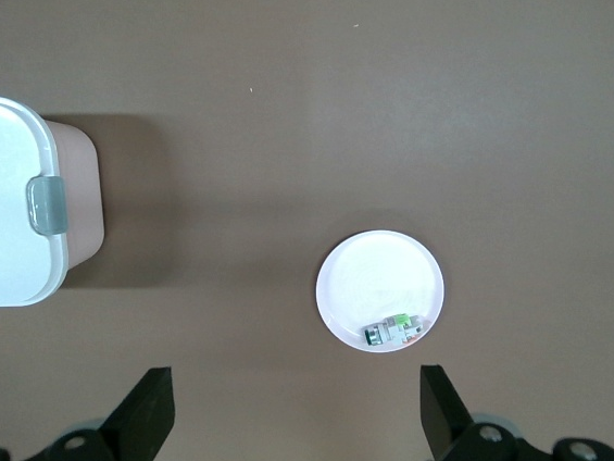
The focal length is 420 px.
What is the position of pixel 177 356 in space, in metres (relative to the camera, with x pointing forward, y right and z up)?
(0.667, -0.201, -0.196)

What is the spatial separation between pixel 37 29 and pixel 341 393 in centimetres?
68.8

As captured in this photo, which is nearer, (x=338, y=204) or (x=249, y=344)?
(x=338, y=204)

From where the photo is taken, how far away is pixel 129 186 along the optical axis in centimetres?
62.3

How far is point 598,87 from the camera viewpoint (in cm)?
54.7

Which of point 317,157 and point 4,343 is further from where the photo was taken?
point 4,343

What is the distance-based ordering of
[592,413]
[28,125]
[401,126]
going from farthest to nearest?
1. [592,413]
2. [401,126]
3. [28,125]

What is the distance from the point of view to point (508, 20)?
1.775 ft

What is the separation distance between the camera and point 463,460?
93 mm

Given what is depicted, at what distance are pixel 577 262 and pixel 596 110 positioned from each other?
0.706 feet

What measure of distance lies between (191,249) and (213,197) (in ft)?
0.282

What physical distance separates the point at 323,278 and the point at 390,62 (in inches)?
12.47

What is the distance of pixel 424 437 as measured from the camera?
26.00 inches

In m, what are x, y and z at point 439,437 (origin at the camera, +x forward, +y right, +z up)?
(0.124, 0.039, -0.061)

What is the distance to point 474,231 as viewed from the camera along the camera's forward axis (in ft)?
1.954

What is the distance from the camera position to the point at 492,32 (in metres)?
0.545

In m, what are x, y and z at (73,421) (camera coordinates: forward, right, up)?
(0.702, -0.380, -0.311)

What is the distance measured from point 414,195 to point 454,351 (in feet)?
0.811

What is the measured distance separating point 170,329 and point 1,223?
27.4 centimetres

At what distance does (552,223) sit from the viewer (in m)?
0.585

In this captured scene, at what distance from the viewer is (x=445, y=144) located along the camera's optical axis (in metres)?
0.577

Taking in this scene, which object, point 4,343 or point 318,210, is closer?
point 318,210

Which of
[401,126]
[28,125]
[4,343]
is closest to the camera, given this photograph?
[28,125]
